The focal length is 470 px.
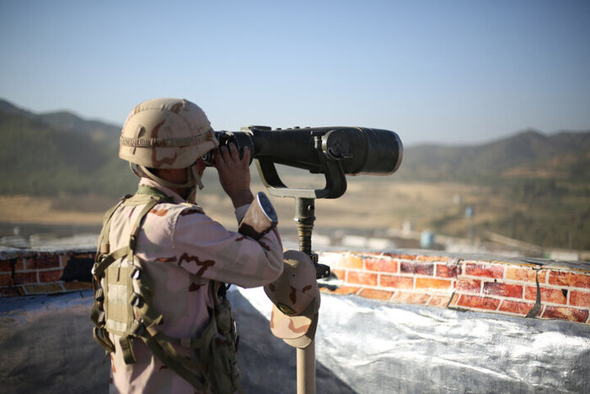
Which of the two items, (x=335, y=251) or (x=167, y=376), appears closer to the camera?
(x=167, y=376)

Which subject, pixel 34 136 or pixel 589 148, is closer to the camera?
pixel 34 136

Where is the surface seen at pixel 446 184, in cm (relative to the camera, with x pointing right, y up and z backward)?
(1614, 135, -4991)

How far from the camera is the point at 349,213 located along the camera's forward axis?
38438 millimetres

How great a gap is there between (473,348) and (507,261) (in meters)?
0.54

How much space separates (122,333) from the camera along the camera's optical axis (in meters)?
1.51

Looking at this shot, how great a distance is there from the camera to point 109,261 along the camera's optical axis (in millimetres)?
1552

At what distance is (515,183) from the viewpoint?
45.6m

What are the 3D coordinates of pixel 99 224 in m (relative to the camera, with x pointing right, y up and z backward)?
(-10.73, -1.52, -25.61)

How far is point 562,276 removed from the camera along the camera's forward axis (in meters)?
2.43

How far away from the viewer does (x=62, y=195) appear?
28094mm

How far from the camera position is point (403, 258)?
2.96 meters

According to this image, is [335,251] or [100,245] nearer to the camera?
[100,245]

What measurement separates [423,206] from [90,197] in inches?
1052

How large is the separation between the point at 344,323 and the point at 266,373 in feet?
2.14

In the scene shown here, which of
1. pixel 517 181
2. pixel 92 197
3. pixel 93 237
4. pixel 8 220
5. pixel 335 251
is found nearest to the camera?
pixel 335 251

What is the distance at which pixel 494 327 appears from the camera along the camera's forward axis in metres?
2.46

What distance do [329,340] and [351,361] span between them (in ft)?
0.63

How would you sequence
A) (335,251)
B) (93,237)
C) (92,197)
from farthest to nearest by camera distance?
(92,197)
(93,237)
(335,251)

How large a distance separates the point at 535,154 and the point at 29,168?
5183 cm

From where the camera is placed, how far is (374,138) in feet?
6.94

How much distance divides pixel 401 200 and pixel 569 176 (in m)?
16.2

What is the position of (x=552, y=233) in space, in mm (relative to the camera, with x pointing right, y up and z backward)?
(15708, -2211, -28531)
